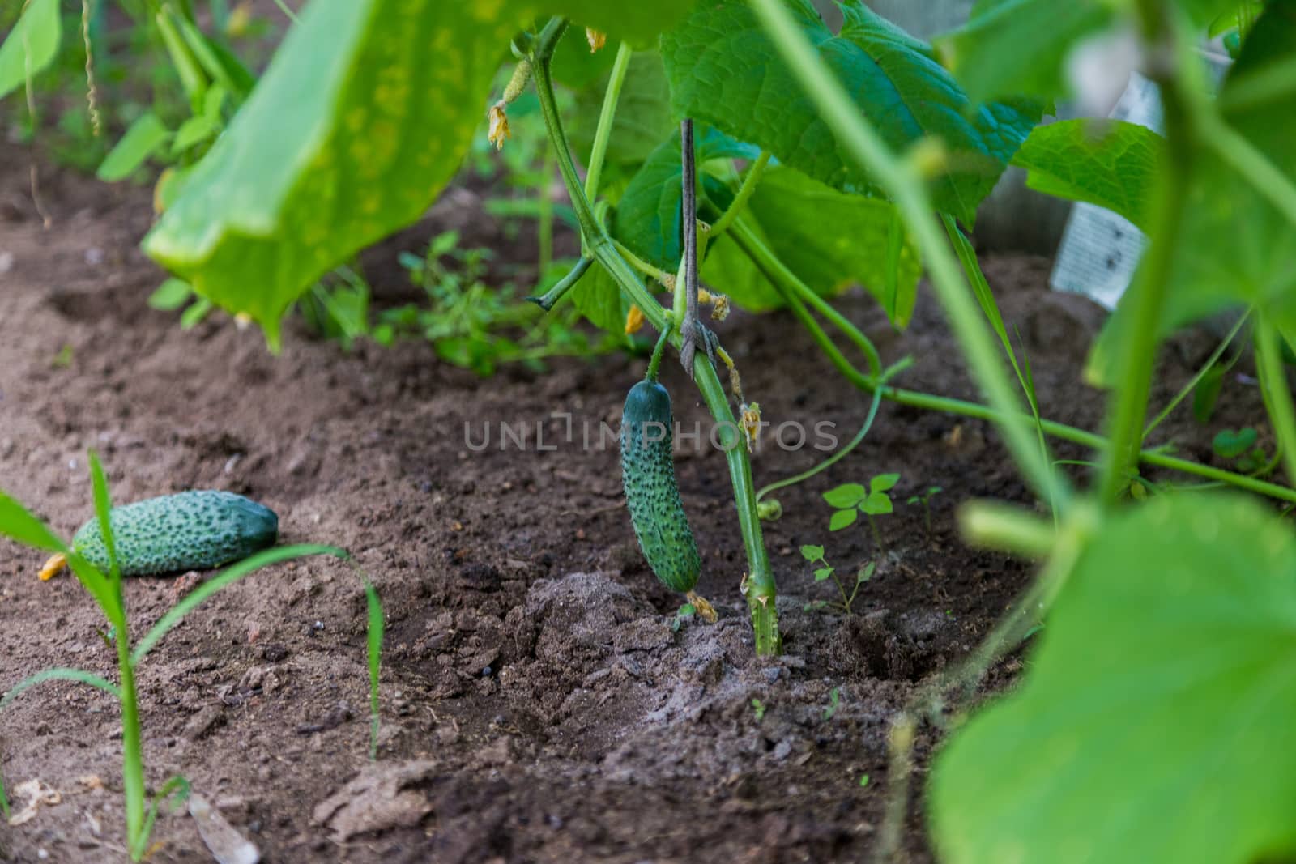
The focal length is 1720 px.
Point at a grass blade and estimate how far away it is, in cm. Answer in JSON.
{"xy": [222, 583], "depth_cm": 60.1}
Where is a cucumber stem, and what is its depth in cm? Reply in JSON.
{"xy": [656, 319], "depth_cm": 74.7}
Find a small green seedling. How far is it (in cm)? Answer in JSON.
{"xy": [833, 574], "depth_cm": 87.0}
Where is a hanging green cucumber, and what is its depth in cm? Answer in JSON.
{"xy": [658, 482], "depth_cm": 77.5}
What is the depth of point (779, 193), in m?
0.970
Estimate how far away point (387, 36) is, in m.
0.593
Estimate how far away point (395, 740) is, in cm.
72.4
